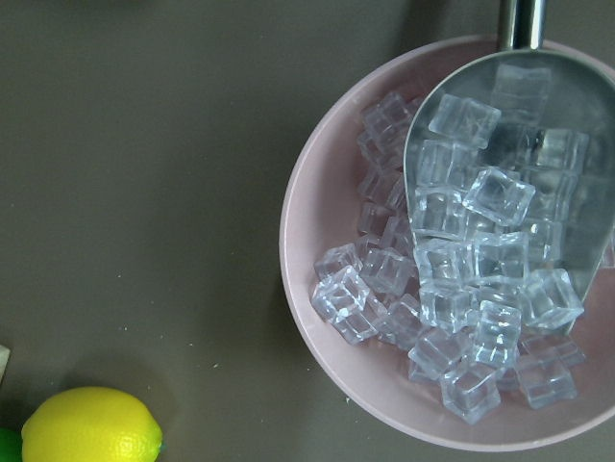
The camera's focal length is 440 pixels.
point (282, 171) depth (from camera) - 32.6 cm
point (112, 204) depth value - 33.9 cm
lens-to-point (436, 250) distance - 23.0 cm
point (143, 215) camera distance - 33.7 cm
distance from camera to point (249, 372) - 33.2 cm
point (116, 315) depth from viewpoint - 34.1 cm
